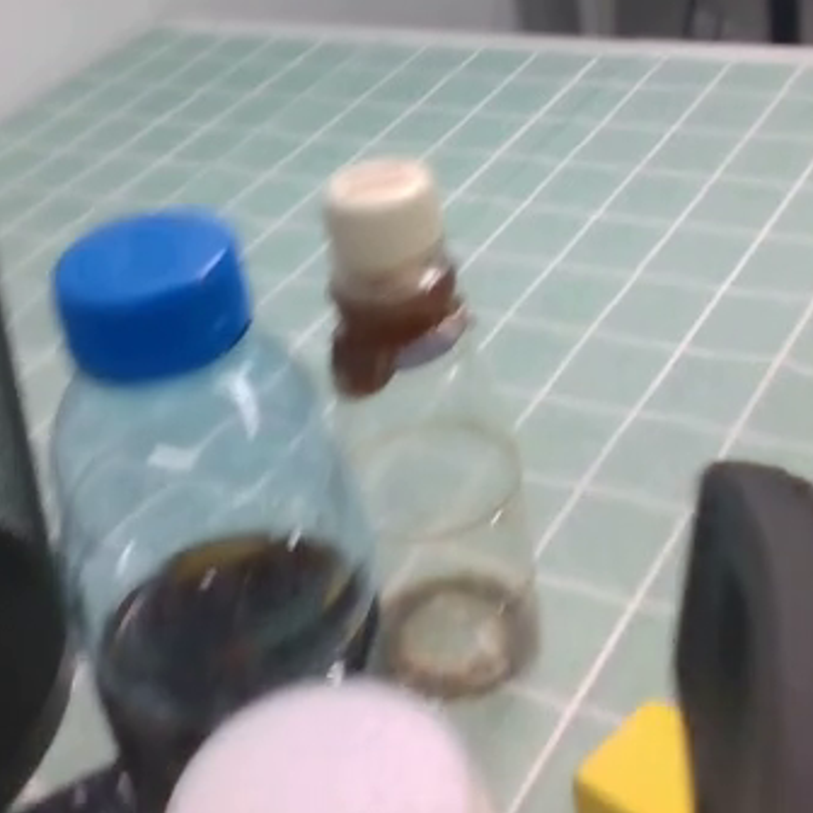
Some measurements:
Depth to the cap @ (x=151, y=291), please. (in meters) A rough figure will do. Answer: Maybe 0.29 m.
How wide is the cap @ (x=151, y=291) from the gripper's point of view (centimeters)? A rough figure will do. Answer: Just about 4 cm.
